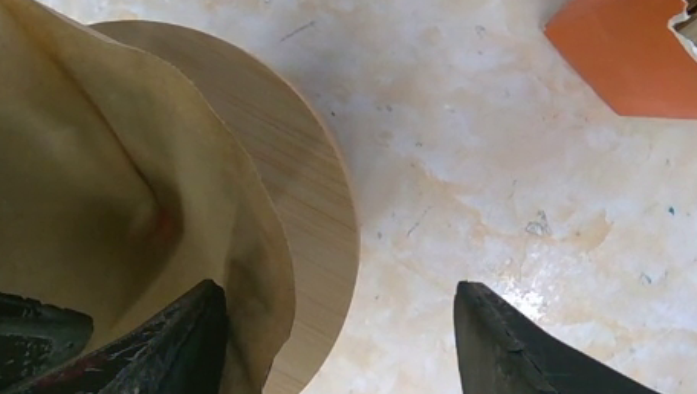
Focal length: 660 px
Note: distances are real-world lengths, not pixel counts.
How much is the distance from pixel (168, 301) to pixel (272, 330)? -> around 5 cm
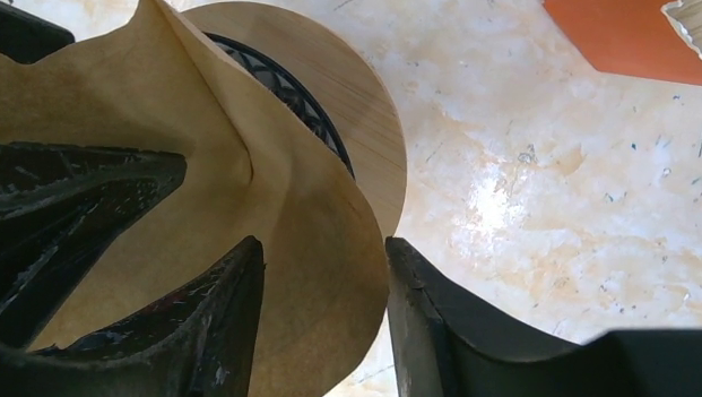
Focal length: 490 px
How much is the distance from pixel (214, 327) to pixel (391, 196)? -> around 10 cm
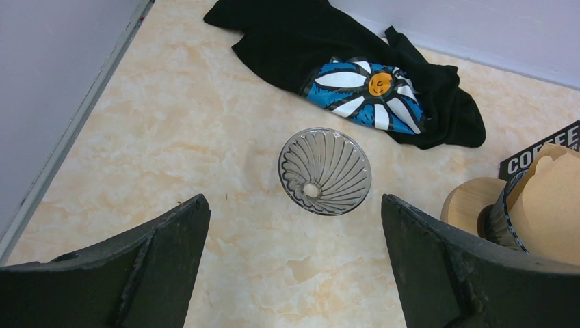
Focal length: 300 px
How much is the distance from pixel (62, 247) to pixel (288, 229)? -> around 26 cm
